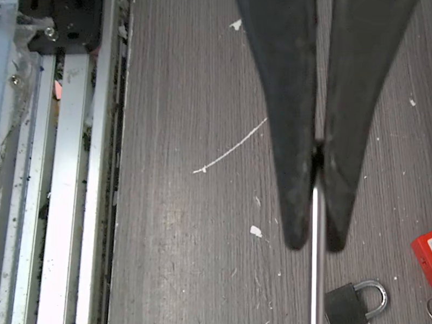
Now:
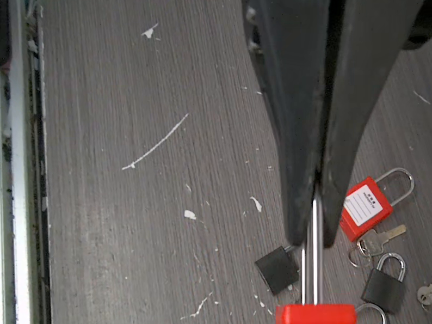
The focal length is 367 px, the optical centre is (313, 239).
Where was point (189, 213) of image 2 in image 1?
[255, 230]
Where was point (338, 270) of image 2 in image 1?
[412, 319]
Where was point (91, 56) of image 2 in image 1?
[177, 47]
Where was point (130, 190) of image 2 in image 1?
[199, 196]
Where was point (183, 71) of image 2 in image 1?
hidden
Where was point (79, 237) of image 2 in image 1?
[144, 240]
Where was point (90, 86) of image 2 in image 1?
[172, 80]
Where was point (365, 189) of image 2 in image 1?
out of view
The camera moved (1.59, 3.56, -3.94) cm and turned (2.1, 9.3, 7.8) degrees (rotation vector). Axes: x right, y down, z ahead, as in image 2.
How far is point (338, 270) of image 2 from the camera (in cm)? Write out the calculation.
Match in image 1: (412, 319)
Lens distortion: small, but non-square pixels can throw off triangulation
Depth by eye ≈ 33.8 cm
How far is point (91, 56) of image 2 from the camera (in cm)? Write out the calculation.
Match in image 1: (177, 47)
Lens distortion: small, but non-square pixels can throw off triangulation
Depth by eye ≈ 36.1 cm
